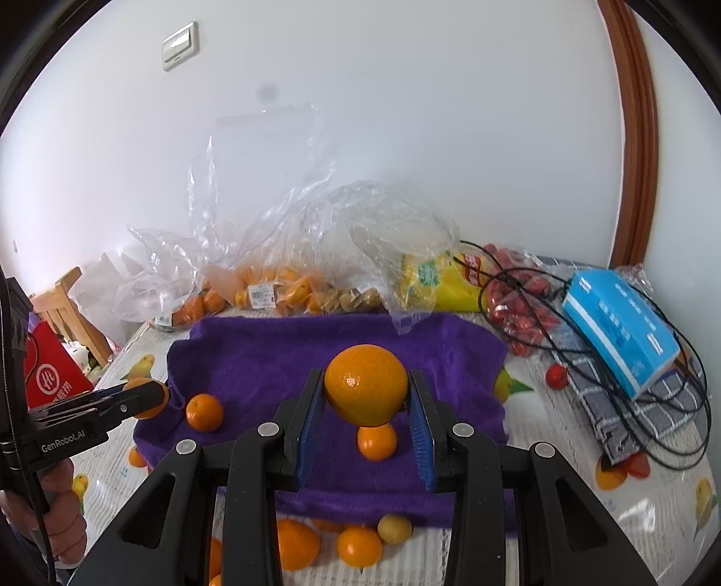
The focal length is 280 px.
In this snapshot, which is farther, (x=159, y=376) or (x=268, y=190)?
(x=159, y=376)

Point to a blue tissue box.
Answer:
(622,333)

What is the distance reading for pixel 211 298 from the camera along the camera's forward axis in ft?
1.36

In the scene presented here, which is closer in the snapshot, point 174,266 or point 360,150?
point 174,266

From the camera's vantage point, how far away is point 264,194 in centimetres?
26.2

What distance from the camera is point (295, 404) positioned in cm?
9.0

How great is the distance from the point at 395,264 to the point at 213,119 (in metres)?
0.40

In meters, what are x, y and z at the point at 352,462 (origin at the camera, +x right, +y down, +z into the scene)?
(-0.012, 0.131, 0.206)

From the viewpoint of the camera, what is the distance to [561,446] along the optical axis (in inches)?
7.01

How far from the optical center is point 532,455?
6.1cm

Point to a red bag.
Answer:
(50,379)

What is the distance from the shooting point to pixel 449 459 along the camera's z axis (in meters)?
0.07

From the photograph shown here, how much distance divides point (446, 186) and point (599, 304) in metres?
0.28

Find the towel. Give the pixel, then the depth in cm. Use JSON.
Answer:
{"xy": [280, 356], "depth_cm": 32.3}

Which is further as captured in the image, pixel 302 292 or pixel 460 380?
pixel 302 292

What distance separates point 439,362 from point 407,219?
0.15 m

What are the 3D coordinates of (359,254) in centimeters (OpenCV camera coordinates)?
(-0.7, -5.9, 31.3)

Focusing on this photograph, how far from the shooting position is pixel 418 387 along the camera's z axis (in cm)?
10.1

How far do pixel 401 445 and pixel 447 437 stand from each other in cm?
16.0

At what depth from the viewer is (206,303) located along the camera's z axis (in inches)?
16.37
